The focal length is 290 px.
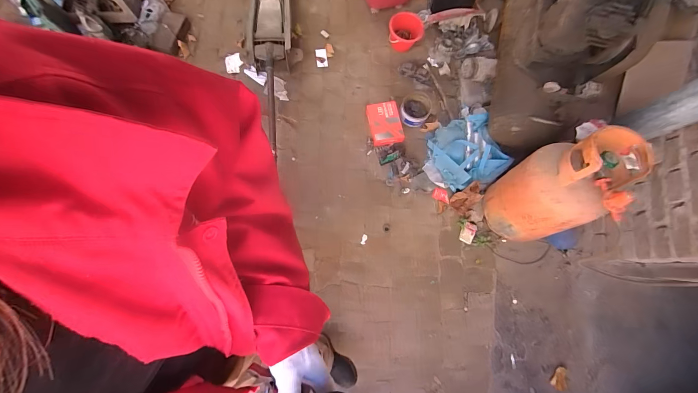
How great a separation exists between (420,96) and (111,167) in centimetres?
150.4

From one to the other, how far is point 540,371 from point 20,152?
5.363 feet

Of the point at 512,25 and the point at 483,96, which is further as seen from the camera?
the point at 483,96

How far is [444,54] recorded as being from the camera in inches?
60.34

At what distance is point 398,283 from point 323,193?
1.797 ft

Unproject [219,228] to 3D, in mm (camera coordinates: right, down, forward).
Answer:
(-108, 27, 245)

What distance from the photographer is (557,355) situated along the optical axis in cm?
122.9

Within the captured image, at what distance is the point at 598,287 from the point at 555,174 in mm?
651

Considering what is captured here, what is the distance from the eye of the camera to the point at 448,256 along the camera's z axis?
1.36 meters

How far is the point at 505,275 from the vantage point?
54.08 inches

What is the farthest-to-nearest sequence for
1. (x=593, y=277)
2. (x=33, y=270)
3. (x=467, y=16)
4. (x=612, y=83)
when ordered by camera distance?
(x=467, y=16) > (x=593, y=277) > (x=612, y=83) > (x=33, y=270)

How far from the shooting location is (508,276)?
1373 millimetres

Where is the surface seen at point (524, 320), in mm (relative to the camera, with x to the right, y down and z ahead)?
(756, 537, 1264)

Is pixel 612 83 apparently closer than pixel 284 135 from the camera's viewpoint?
Yes

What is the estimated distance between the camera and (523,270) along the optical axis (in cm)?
136.0

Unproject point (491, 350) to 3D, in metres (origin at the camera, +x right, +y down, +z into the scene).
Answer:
(0.612, 0.661, 1.260)

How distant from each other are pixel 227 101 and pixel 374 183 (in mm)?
1161

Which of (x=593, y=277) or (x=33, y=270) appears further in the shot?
(x=593, y=277)

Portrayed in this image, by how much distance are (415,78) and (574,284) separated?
121.2 centimetres

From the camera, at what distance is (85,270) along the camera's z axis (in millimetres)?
172

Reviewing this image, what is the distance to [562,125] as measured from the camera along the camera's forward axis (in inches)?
44.84

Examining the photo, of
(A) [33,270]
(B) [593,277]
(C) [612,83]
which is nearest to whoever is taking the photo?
(A) [33,270]

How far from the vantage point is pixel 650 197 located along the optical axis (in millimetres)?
1075
